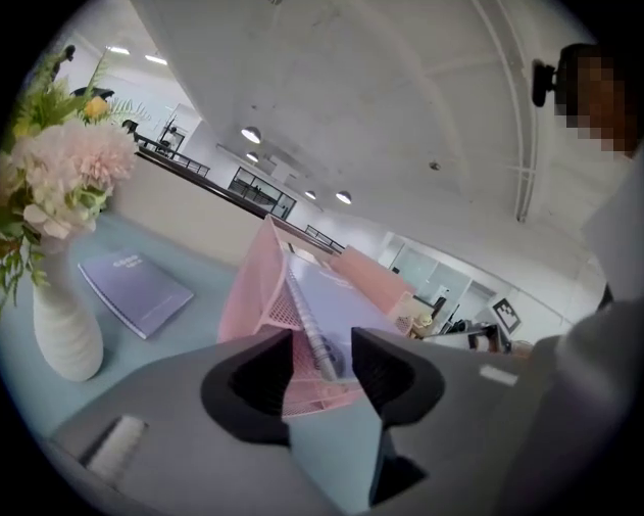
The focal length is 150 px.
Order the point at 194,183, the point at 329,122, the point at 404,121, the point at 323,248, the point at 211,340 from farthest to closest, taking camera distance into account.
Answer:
1. the point at 329,122
2. the point at 404,121
3. the point at 323,248
4. the point at 194,183
5. the point at 211,340

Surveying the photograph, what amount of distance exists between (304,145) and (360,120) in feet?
7.642

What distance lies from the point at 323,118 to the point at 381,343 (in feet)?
14.128

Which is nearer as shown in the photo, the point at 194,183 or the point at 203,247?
the point at 194,183

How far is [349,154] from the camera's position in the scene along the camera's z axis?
3734 millimetres

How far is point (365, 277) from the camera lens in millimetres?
368

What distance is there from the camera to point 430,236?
316.0 cm

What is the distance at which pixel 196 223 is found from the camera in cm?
48.8

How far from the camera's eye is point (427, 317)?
6.038 ft

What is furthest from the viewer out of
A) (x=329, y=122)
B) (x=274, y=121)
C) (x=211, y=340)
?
(x=274, y=121)

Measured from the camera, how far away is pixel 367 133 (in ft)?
8.947

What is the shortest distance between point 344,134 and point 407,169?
176.0 cm

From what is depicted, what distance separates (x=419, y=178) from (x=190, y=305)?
447.5cm

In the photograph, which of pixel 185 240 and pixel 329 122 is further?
pixel 329 122

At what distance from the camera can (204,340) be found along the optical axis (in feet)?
0.841

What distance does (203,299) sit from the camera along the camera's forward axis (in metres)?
0.350

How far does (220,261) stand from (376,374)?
26.99 inches

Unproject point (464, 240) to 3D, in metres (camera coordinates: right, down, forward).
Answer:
(3.065, -0.359, 2.558)

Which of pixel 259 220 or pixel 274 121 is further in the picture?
pixel 274 121

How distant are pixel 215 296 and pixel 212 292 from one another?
0.75 inches

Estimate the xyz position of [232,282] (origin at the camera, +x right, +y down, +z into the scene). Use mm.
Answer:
(-323, 89, 502)

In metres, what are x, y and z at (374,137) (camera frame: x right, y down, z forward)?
(1.152, -2.674, 2.758)

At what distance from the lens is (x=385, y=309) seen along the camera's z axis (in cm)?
29.7
